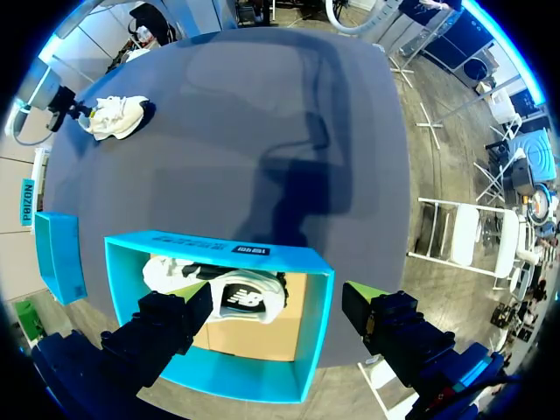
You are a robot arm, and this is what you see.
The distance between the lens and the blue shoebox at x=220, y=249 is 26.5 centimetres.
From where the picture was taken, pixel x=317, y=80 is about 35.3 centimetres away.
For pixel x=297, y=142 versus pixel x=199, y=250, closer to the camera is pixel x=199, y=250.
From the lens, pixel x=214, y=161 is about 35.3 centimetres away.
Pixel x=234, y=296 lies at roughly 29.9 centimetres from the camera.
